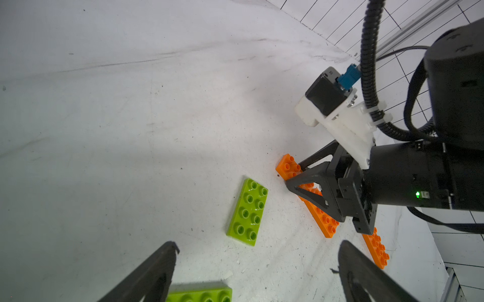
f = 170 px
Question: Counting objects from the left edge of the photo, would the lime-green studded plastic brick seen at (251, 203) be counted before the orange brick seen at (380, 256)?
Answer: Yes.

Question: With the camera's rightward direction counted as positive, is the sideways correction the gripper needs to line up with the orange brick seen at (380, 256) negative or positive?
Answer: Positive.

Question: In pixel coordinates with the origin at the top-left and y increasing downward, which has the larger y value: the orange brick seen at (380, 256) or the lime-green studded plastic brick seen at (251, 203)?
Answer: The orange brick.

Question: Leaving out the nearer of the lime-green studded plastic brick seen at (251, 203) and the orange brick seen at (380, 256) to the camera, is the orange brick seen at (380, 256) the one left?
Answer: Yes.

